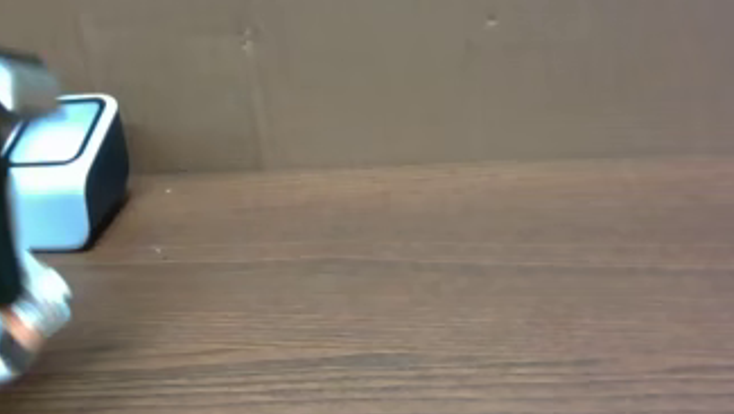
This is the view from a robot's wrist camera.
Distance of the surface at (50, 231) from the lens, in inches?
Roughly 20.7 inches.

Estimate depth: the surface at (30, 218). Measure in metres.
Roughly 0.523 metres from the viewpoint.

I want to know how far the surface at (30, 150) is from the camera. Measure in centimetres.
I'd estimate 54.3 centimetres.

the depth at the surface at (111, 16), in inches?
It's 23.7 inches away.

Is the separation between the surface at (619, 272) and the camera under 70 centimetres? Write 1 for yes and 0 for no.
1

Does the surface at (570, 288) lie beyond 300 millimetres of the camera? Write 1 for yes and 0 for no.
1

